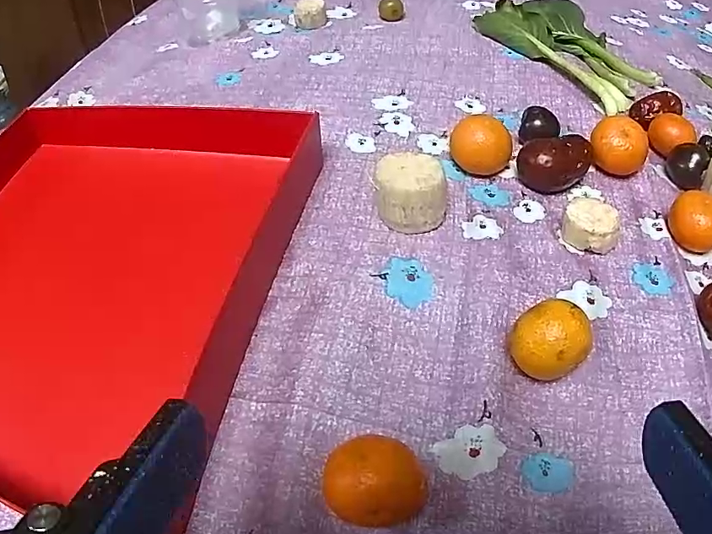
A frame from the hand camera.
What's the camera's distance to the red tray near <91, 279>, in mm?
It's roughly 225 mm from the lens.

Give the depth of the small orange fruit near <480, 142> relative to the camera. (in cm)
Its depth is about 27.8 cm.

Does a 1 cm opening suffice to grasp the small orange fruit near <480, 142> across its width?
No

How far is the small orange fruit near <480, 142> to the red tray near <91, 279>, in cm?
Straight line: 22.0 cm.

